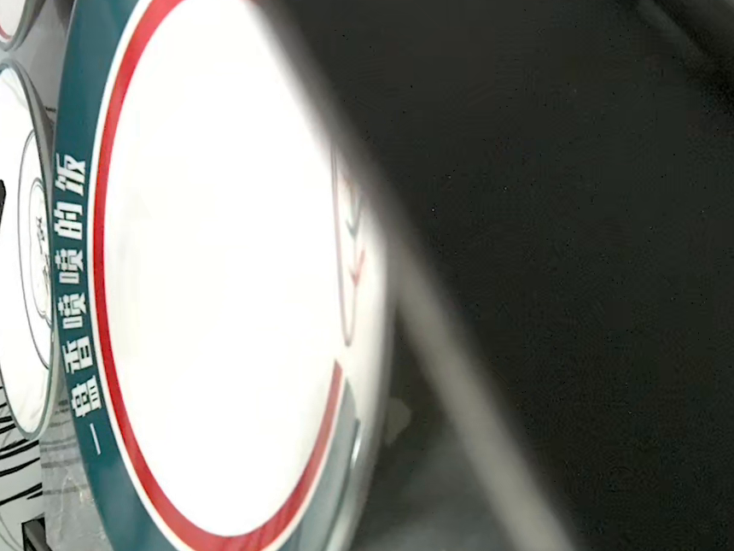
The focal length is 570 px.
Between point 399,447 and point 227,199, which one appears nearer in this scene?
point 399,447

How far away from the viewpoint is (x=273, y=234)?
0.138m

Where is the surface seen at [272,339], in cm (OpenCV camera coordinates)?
(-2.4, 1.5, 14.0)

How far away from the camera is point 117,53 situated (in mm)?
192

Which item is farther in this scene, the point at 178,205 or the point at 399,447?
the point at 178,205

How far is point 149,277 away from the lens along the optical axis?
19.4 cm

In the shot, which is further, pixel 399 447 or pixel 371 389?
pixel 399 447

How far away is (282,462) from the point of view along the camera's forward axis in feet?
0.452

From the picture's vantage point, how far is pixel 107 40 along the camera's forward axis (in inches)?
7.61

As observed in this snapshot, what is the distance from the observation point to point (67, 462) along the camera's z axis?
32.2 centimetres

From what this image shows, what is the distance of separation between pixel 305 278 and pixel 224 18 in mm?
68

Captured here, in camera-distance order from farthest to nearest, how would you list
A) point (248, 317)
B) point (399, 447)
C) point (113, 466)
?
point (113, 466)
point (248, 317)
point (399, 447)

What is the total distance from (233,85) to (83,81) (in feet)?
0.312

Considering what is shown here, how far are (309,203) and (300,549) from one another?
6.9 centimetres

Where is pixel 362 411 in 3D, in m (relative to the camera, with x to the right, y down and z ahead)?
(-0.001, 0.020, 0.092)

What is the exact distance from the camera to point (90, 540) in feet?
0.963

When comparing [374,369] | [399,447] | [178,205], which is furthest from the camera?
[178,205]

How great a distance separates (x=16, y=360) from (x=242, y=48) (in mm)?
305

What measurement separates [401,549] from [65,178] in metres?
0.191

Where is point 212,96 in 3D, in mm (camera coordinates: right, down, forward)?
(-43, -45, 156)

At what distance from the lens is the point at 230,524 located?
6.09 inches

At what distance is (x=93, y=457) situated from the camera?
0.690 feet

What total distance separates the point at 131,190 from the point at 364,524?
138 mm
